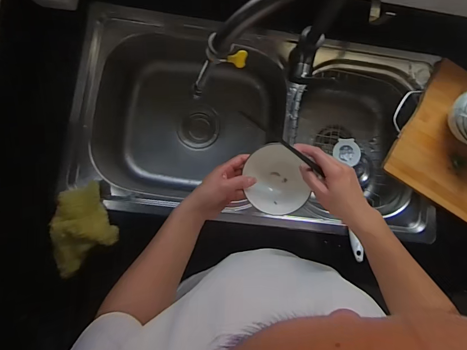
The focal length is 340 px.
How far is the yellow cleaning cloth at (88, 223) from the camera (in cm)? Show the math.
Opposite edges: (97, 181), (62, 278)
Physical span ≈ 19.2 cm
Span in the image = √((97 - 62)² + (278 - 181)²) = 103 px
Distance from the camera = focal length × physical span / span in the image = 340 × 19.2 / 103 = 63.4 cm
